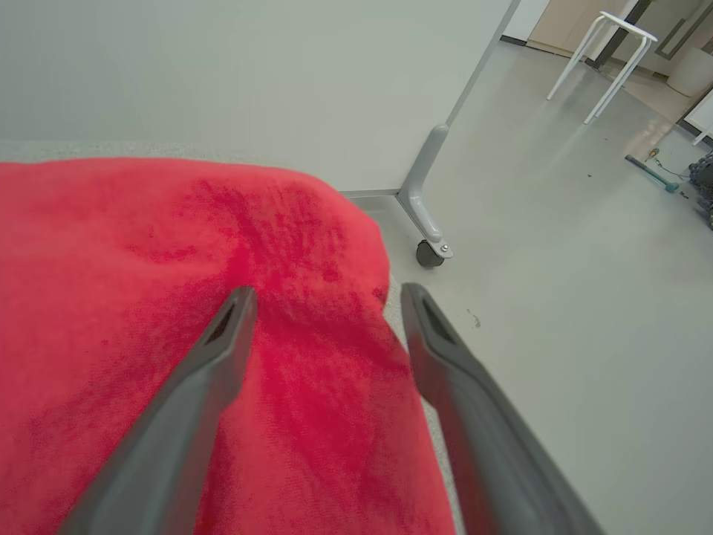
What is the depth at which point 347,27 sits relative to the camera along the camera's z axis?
0.487 metres

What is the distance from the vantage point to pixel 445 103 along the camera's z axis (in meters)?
0.708

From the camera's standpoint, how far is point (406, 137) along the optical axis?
0.729 m

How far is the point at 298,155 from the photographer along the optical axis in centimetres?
62.5

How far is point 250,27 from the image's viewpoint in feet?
1.395

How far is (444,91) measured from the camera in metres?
0.681

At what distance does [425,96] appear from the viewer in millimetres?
666

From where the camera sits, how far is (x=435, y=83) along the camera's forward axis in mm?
651

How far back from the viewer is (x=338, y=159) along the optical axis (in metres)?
0.680
